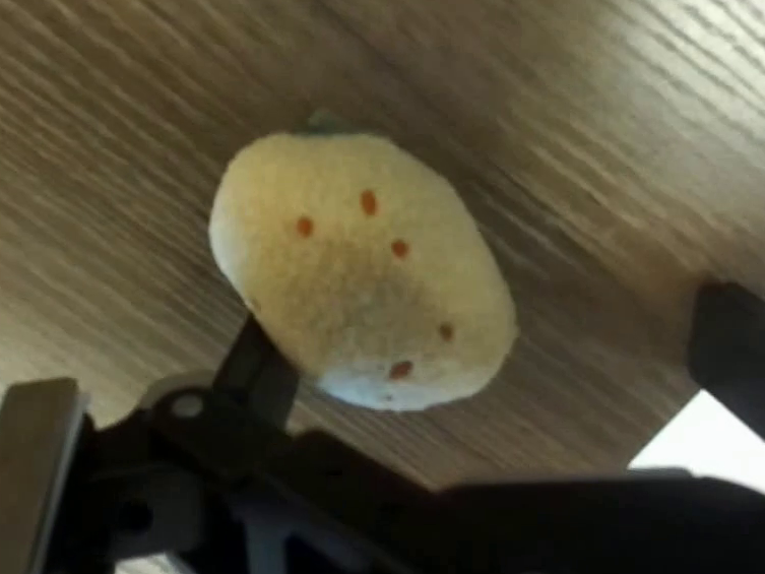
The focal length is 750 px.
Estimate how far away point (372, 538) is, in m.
0.08
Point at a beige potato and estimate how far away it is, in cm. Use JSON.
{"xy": [364, 264], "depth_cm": 12.5}
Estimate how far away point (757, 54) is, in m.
0.14
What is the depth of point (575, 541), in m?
0.08
